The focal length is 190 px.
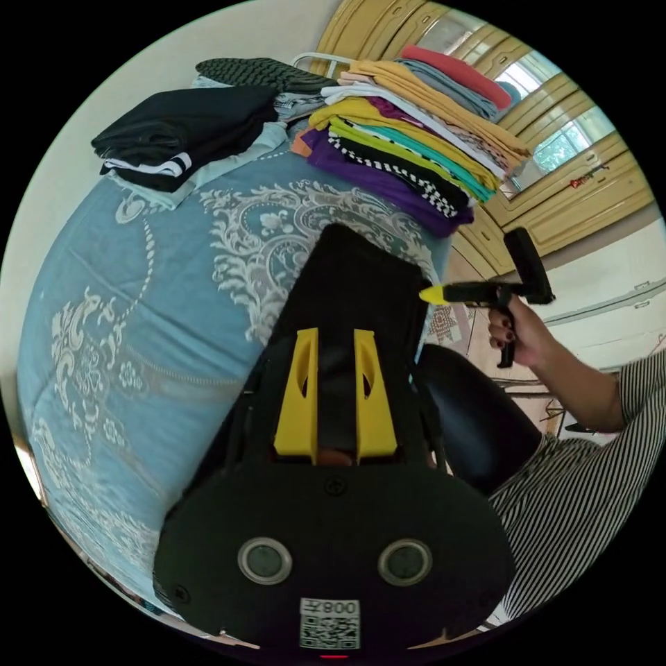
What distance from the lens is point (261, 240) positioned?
1.103 ft

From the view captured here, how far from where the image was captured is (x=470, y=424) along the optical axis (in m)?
0.335

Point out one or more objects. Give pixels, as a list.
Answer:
- blue quilt (139, 311)

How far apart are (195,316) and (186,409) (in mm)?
161

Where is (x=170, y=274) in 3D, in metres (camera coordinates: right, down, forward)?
(-0.313, -0.124, 0.277)

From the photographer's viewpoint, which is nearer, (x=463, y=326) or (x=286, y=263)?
(x=286, y=263)

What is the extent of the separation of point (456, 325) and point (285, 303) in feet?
4.878

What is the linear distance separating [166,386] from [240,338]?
165 millimetres

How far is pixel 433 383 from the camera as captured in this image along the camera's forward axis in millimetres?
374

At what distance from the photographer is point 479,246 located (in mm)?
1392

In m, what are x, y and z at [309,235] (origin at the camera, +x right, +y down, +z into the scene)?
(-0.053, -0.214, 0.365)

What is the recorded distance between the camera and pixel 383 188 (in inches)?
15.58

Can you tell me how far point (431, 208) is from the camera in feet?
1.301

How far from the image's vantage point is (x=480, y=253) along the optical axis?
4.768 ft

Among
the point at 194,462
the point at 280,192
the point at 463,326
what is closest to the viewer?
the point at 194,462

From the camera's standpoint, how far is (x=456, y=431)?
0.351 meters

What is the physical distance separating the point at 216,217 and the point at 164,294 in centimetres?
18.9

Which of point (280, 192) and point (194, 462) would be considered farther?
point (280, 192)
